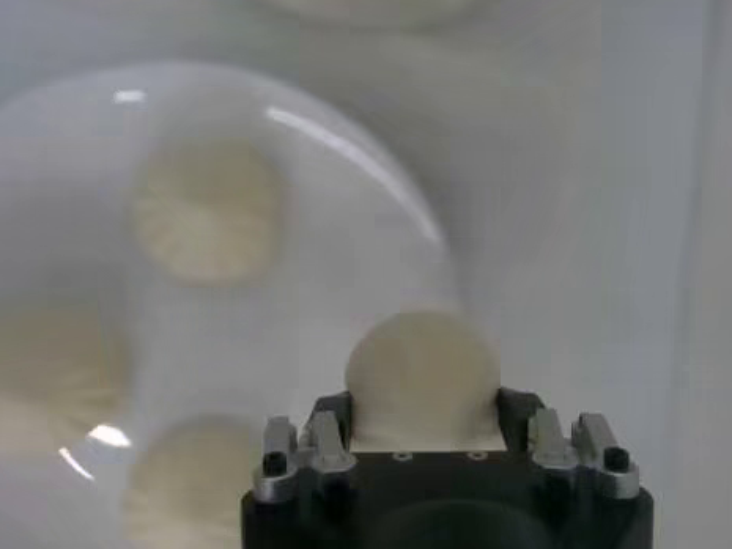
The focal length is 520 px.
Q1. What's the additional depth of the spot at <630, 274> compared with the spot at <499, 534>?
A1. 27.3 centimeters

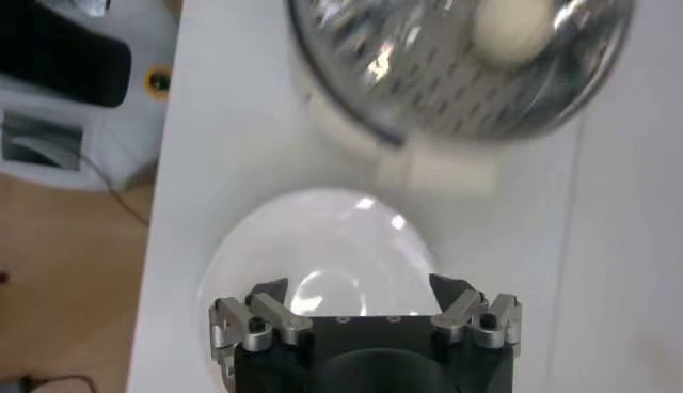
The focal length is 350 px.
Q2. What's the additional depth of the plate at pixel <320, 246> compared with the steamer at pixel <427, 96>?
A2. 12.4 centimeters

